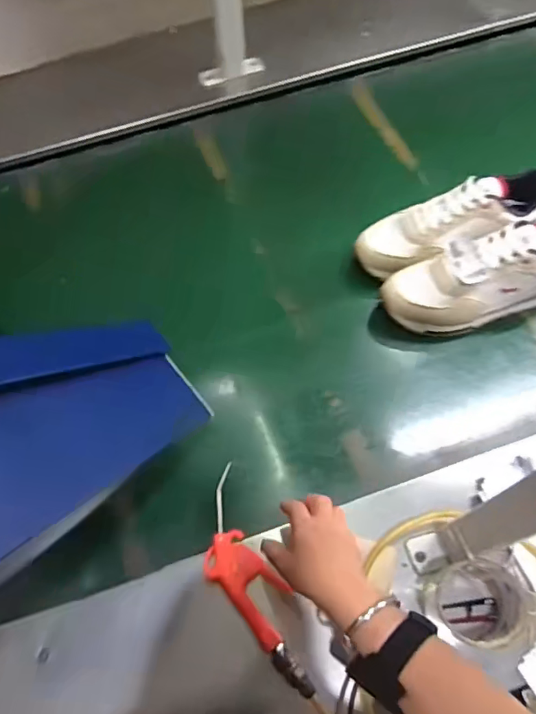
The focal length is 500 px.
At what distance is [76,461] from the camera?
0.38 m

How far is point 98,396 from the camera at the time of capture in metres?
0.40

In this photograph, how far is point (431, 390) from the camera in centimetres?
69.1

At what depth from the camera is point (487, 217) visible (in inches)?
27.97

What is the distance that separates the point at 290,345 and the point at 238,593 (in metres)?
0.35

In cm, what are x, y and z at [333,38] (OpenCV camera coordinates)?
(12.2, -60.1, 105.2)

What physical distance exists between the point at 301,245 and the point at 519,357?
1.183 ft

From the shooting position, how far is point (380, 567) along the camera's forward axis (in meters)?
0.53

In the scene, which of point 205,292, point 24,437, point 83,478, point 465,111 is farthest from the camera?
point 465,111

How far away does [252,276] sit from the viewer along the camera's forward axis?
78.0cm

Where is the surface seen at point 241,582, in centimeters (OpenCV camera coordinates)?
(-2.9, 24.9, 52.4)

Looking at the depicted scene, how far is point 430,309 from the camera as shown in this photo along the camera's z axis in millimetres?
701

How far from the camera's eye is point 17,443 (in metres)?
0.34

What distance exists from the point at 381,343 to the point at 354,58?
614 millimetres

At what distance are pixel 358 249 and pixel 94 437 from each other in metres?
0.51

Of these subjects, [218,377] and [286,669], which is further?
[218,377]

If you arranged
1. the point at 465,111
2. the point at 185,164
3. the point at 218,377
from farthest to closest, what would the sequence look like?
the point at 465,111 > the point at 185,164 > the point at 218,377

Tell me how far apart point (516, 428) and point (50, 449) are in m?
0.57

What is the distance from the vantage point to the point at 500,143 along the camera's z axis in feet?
3.23

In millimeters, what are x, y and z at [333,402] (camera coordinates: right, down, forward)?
(88, 64, 679)

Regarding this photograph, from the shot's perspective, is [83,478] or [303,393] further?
[303,393]

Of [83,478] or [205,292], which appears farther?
[205,292]

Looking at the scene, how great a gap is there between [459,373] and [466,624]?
12.81 inches
